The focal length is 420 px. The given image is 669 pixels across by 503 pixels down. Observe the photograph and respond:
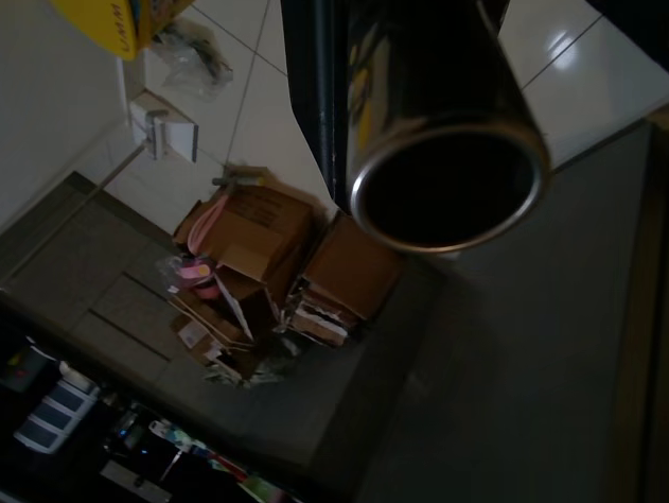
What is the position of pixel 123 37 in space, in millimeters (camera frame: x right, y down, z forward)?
(-442, -448, 884)

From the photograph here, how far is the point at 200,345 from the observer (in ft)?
4.46

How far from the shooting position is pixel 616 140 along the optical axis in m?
0.85

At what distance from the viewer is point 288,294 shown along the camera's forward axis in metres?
1.32

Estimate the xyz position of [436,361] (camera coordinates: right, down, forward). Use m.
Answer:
(0.225, 0.243, 0.934)

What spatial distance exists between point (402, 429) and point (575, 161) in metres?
0.67

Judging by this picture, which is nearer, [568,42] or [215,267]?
[568,42]

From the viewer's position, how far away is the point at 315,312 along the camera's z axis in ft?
4.18

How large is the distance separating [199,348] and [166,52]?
866 millimetres

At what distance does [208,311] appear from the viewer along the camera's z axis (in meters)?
1.33

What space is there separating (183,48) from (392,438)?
1.03 meters

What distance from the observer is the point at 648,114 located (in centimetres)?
78.0

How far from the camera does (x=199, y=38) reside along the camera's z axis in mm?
1026

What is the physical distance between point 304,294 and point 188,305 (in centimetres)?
38.0

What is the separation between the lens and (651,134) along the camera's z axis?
0.78 metres

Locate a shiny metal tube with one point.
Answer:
[441, 114]
